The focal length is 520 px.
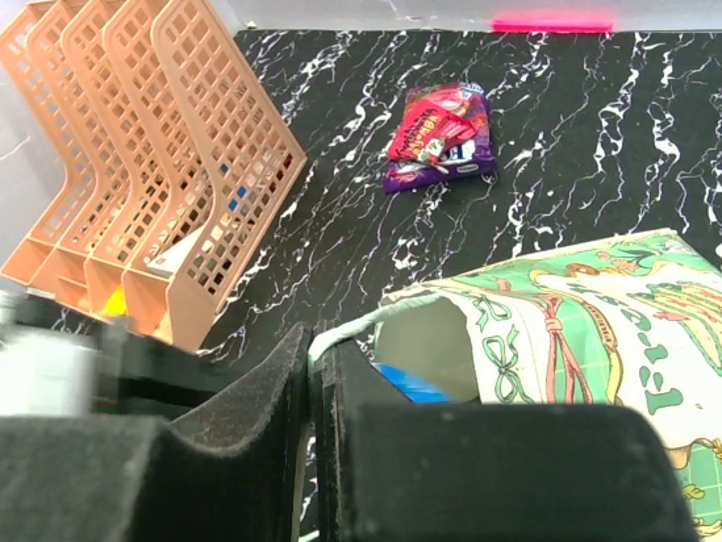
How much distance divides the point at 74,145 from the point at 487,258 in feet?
2.002

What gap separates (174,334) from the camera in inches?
22.80

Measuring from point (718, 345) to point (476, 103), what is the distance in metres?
0.413

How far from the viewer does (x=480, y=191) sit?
0.588 m

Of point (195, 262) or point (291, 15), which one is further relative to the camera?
point (291, 15)

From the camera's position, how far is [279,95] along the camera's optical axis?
2.735 feet

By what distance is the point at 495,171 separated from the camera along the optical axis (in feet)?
1.954

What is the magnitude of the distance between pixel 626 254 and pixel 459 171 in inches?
10.69

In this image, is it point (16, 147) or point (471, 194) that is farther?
point (16, 147)

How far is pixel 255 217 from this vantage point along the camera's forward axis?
66.7 cm

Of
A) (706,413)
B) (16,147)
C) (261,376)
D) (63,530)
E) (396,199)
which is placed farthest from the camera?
(16,147)

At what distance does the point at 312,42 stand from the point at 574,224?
1.894ft

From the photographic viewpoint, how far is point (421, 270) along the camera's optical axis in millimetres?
562

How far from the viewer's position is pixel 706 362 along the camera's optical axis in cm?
24.5

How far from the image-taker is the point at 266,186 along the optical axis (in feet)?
2.193

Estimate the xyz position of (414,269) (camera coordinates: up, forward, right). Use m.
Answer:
(0.002, 0.564, 0.058)

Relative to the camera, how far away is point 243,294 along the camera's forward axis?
635mm

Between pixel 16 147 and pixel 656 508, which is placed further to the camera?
pixel 16 147

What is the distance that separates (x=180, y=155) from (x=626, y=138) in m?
0.513

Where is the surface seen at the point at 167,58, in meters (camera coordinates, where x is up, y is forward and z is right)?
(0.211, 0.504, -0.192)

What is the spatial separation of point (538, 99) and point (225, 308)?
0.459 metres

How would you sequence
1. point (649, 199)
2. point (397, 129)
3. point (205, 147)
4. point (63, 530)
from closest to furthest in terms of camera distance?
point (63, 530) < point (649, 199) < point (205, 147) < point (397, 129)

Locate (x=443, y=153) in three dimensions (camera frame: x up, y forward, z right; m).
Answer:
(0.131, 0.581, 0.092)
